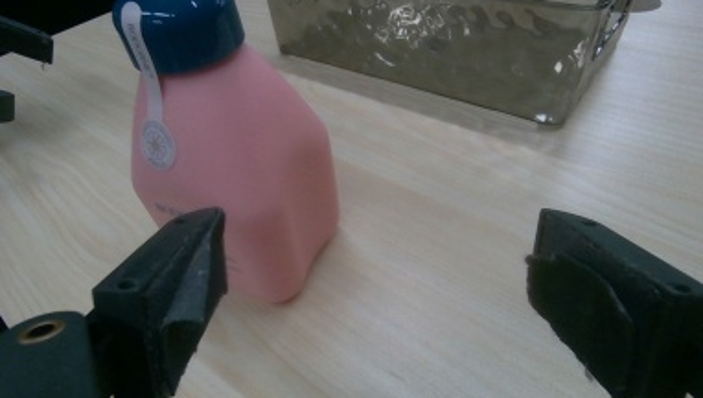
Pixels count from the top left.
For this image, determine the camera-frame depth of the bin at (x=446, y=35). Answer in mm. 260
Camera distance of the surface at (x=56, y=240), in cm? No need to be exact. 23
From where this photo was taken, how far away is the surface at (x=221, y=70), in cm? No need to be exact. 13
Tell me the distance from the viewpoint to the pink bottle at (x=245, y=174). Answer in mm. 137
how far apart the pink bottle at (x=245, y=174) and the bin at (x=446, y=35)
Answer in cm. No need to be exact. 18
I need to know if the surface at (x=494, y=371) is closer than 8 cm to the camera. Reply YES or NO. NO
